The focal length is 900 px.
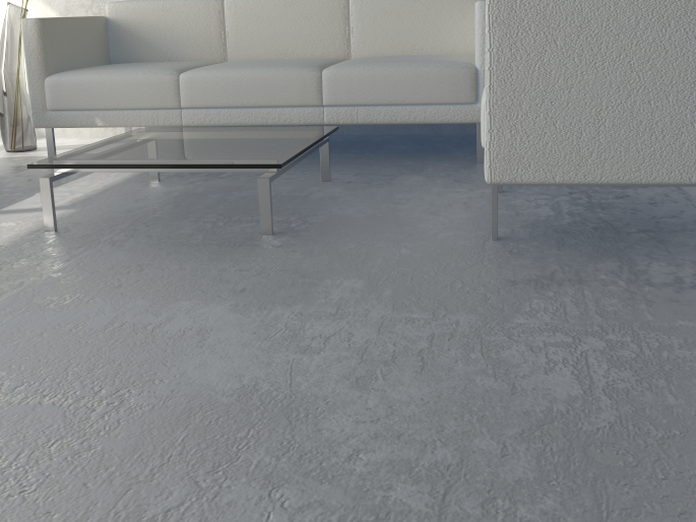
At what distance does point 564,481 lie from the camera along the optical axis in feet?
3.70

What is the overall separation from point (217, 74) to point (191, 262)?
1.46 meters

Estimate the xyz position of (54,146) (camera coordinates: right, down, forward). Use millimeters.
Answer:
(-1205, -469, 3651)

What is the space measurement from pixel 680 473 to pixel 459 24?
9.59 feet

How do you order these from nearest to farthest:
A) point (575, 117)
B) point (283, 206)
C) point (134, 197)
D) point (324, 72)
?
point (575, 117), point (283, 206), point (134, 197), point (324, 72)

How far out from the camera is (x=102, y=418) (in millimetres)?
1333

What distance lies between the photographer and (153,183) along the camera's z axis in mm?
3176

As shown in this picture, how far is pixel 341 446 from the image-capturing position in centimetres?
123

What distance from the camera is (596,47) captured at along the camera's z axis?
79.6 inches

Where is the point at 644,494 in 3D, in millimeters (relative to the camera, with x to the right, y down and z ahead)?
(352, 276, 1096)

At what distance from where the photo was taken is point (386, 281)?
1949 mm

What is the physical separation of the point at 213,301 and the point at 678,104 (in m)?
1.12

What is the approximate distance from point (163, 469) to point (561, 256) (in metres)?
1.21

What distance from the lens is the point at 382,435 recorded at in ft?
4.13

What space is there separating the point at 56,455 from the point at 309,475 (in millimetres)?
353

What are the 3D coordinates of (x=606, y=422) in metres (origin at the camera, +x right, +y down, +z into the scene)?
(0.36, 0.22, 1.28)

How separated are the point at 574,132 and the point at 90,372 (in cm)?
121

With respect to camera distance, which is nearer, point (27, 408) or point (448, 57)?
point (27, 408)

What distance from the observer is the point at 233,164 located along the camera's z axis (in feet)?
7.74

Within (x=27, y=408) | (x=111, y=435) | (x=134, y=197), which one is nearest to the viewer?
(x=111, y=435)

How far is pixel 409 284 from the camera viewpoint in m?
1.92

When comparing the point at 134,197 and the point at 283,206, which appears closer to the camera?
the point at 283,206
